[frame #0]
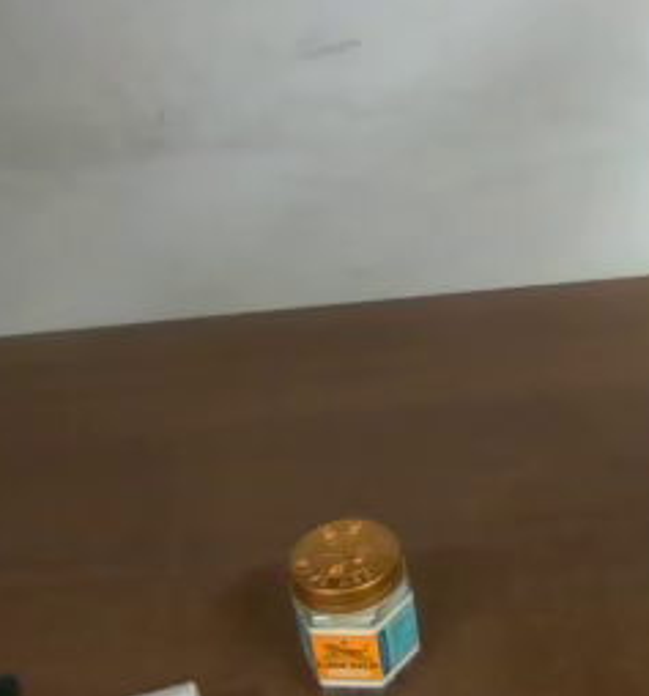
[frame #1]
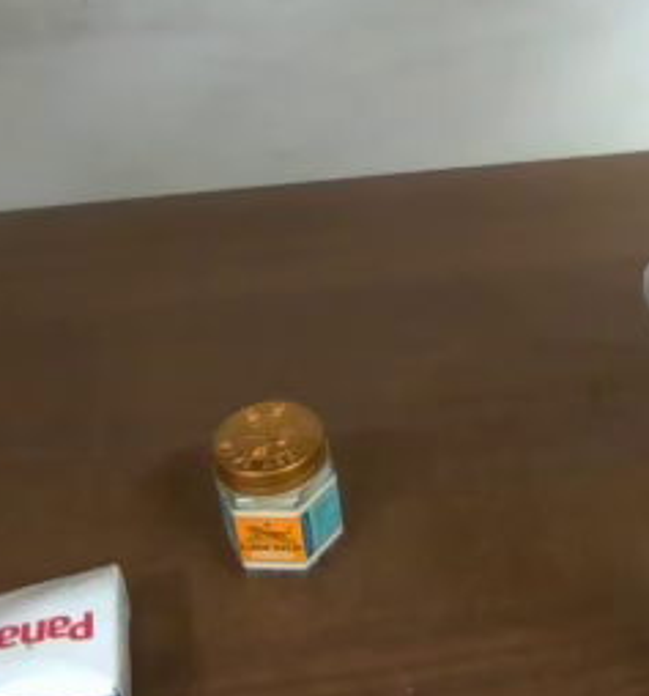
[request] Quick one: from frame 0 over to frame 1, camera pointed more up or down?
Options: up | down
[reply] down
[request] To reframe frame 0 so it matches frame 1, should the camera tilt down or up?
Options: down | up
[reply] down
